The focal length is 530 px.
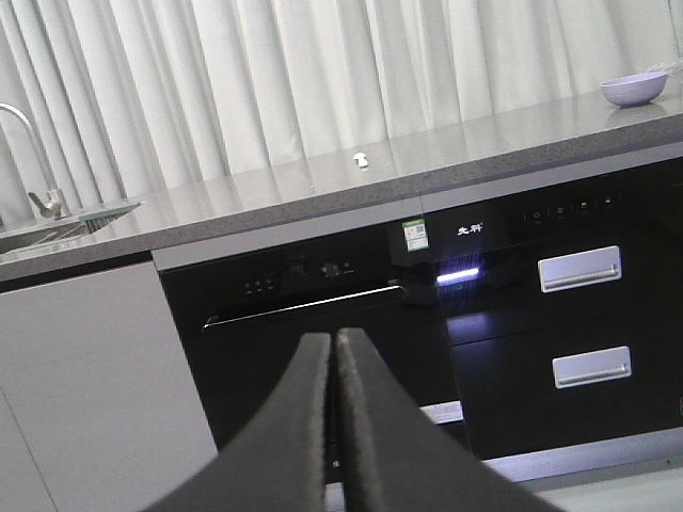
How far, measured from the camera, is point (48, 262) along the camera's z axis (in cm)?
108.4

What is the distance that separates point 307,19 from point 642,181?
102.6cm

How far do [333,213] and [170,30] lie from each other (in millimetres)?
952

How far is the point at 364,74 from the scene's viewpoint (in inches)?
64.34

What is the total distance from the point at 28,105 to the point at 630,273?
5.790 ft

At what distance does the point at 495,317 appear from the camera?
3.718 feet

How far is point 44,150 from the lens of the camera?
1734mm

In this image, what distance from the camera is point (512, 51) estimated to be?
1590 millimetres

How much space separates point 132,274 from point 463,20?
3.807ft

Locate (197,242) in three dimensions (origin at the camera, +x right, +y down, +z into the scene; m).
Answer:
(-0.264, 0.017, 1.078)

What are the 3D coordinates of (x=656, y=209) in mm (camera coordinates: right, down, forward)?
(658, -50, 1066)

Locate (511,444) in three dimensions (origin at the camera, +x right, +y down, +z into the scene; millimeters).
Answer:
(423, 483, 1225)

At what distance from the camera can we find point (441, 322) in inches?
44.64

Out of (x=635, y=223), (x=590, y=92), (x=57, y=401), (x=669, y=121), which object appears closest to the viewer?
(x=669, y=121)

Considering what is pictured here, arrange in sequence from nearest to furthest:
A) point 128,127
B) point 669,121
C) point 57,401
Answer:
point 669,121 → point 57,401 → point 128,127

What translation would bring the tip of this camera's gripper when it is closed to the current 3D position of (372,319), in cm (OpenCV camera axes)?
(9.6, 15.1, 99.8)

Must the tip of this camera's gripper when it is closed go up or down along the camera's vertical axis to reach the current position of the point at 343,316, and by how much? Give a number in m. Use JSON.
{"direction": "down", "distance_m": 0.143}

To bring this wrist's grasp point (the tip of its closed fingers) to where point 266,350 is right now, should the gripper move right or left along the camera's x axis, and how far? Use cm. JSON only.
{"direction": "left", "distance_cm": 13.2}

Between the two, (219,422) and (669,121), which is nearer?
(669,121)

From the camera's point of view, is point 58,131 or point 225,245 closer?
point 225,245

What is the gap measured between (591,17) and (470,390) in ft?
3.71

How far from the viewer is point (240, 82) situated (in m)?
1.66

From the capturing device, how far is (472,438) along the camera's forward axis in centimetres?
123.2

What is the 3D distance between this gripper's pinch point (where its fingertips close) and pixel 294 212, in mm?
931

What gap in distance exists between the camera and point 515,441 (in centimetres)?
122.3

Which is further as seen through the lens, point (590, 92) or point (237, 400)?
point (590, 92)

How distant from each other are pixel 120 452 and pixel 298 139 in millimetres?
1019
